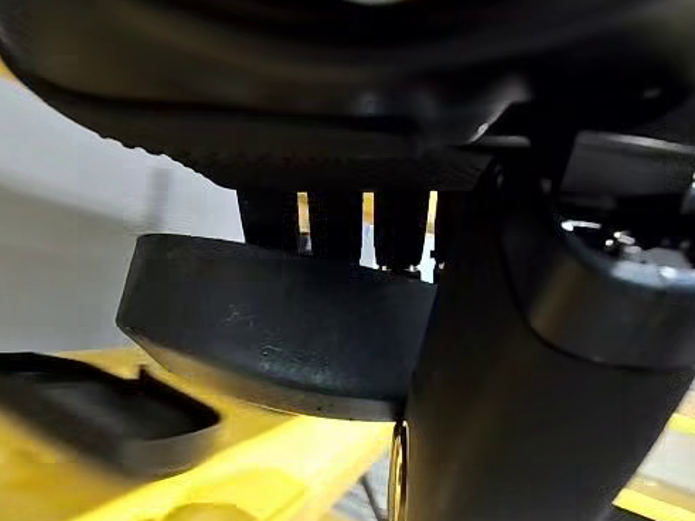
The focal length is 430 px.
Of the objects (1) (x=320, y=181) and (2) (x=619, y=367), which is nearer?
(2) (x=619, y=367)

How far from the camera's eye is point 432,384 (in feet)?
0.240

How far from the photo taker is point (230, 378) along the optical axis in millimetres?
91

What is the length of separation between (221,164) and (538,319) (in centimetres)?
5.9

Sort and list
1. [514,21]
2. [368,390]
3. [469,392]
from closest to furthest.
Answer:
[514,21]
[469,392]
[368,390]

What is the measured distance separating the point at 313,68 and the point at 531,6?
0.024 metres

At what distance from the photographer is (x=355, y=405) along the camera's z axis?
90 millimetres

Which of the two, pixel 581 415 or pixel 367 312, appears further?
pixel 367 312

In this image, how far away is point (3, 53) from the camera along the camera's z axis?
57 millimetres

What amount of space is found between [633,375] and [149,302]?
0.320 feet

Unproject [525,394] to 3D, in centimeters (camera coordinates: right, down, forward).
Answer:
(2.5, 1.9, 5.9)

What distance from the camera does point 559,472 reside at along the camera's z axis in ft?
0.212

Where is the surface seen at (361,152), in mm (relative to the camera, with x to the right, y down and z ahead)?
(2, -15, 61)

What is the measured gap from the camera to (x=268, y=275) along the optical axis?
94 mm

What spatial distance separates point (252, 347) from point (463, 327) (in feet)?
0.151

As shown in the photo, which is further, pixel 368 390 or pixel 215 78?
pixel 368 390

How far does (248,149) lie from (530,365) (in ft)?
0.163

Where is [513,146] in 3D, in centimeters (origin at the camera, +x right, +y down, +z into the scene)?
(2.4, -1.6, 6.1)

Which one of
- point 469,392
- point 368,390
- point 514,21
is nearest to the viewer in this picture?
point 514,21

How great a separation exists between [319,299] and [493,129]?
0.048 m

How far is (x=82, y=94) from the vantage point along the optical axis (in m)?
0.058

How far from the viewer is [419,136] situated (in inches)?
2.16

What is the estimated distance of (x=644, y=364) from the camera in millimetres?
53
